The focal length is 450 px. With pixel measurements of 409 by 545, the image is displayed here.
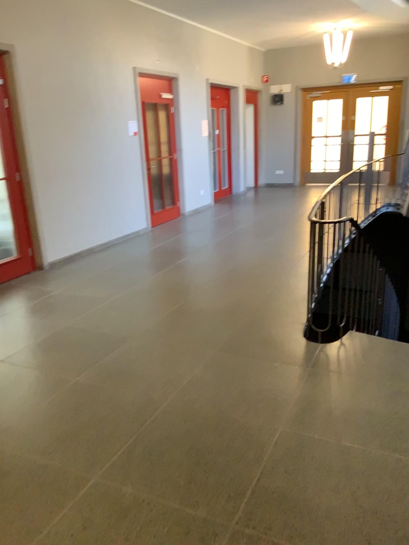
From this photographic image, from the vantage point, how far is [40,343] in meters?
3.50

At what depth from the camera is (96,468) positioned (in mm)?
2160

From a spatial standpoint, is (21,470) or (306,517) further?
(21,470)

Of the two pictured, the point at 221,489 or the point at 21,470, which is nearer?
the point at 221,489

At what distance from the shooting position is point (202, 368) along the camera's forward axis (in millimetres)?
3027

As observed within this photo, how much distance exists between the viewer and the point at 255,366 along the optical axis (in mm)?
3027

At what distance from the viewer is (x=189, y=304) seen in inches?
164

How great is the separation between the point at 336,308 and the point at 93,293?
2416 mm

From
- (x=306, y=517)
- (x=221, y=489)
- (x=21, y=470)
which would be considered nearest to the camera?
(x=306, y=517)

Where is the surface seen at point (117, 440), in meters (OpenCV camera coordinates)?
(-0.45, 0.90, 2.35)

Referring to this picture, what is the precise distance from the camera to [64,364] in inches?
125

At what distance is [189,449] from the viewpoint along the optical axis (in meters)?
2.27

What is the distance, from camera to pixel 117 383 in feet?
9.51

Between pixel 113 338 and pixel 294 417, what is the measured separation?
1628 millimetres

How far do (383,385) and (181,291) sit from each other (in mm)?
2259

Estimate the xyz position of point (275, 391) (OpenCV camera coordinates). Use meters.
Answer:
(0.43, 0.75, 2.73)

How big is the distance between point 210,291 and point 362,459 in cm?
253

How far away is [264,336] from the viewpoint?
3461 millimetres

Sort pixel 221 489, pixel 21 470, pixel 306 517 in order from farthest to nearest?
pixel 21 470, pixel 221 489, pixel 306 517

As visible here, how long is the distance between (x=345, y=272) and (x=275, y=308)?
2.67 feet

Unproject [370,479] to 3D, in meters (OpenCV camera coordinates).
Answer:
(0.74, 0.95, 2.02)

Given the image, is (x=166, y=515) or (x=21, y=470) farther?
(x=21, y=470)

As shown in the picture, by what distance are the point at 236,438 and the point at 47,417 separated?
3.56 ft
